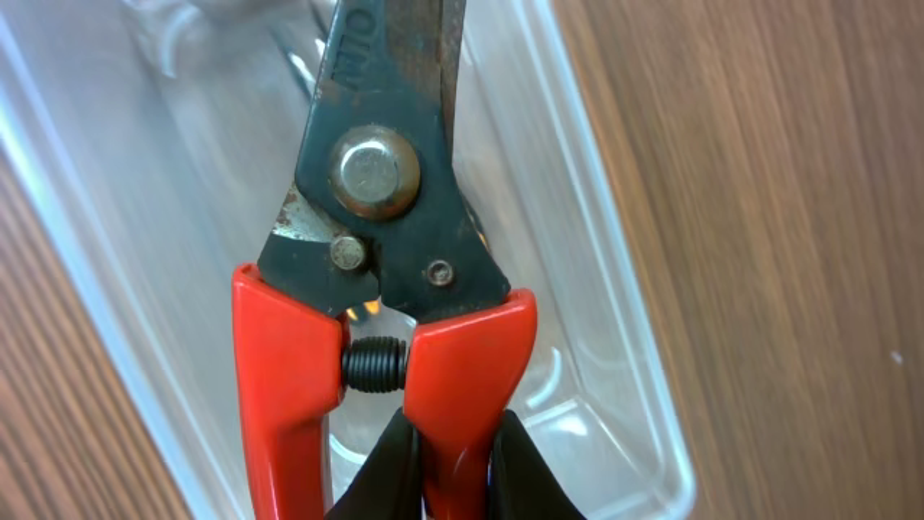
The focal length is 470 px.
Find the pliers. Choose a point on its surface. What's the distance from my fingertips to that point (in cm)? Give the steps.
Where the fingertips would meet: at (456, 430), depth ≈ 9.5 cm
Pliers: at (373, 239), depth ≈ 7.7 cm
Ahead = object depth − fingertip depth = 7.7 − 9.5 = -1.8 cm
Right of the fingertips ≈ -1.4 cm
Down from the fingertips ≈ -3.8 cm
Straight-line distance = √(ahead² + right² + down²) = √((-1.8)² + (-1.4)² + (-3.8)²) = 4.4 cm
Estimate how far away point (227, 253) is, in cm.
25.7
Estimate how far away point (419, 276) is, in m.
0.08
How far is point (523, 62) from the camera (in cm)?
25.8
